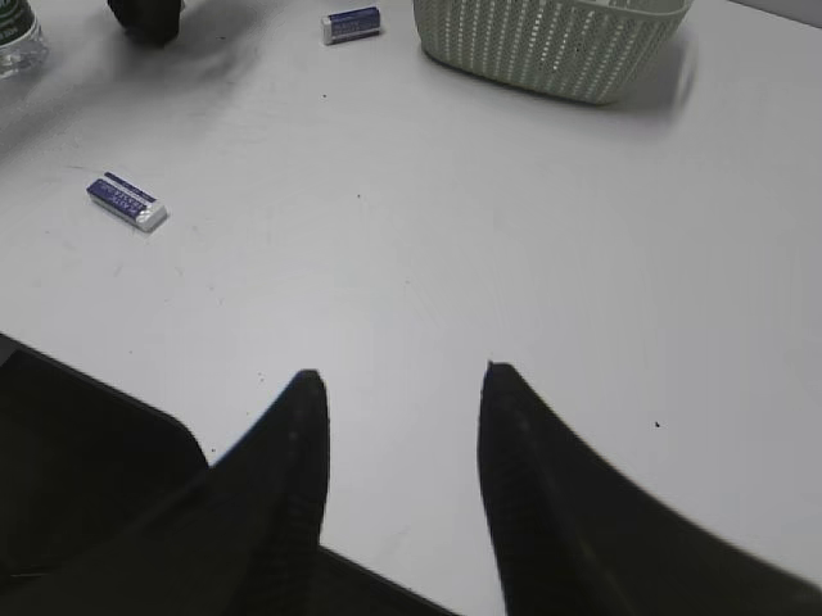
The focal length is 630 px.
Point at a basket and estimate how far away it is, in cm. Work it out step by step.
Position in the image: (581, 50)
Edges: (427, 51), (656, 51)
Size in the image = 656 - 427 = 229 px
Real size: about 17.4 cm
Depth = focal length * real size / size in the image = 630 * 17.4 / 229 = 47.9 cm
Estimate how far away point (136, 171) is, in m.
0.436
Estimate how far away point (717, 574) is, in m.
0.061
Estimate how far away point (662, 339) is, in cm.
38.9
